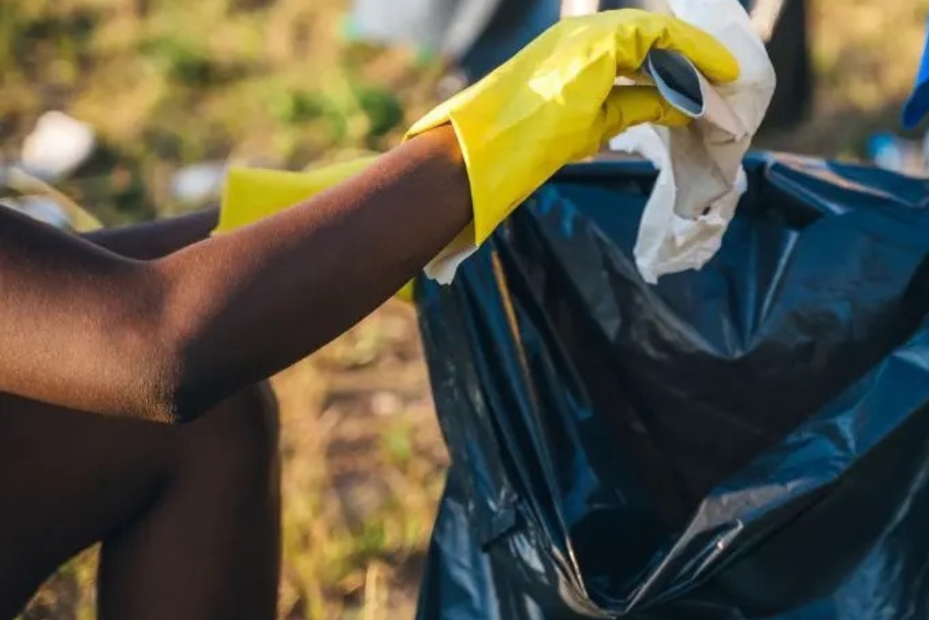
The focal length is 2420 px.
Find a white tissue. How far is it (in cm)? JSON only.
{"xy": [691, 147], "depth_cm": 163.3}
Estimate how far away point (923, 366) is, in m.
1.65
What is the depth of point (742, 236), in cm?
176.8
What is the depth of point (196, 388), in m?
1.44
